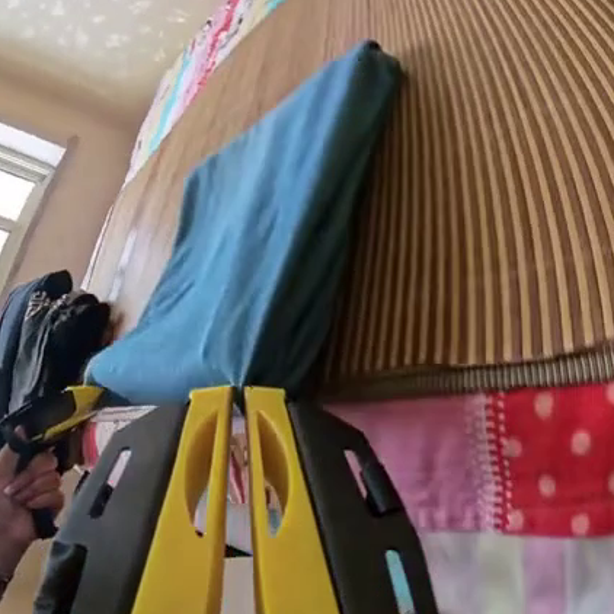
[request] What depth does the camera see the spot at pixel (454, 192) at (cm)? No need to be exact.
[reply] 23 centimeters
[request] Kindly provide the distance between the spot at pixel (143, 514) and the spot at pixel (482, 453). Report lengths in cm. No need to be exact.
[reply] 15 centimeters
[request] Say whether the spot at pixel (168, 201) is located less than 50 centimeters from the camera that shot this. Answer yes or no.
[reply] No
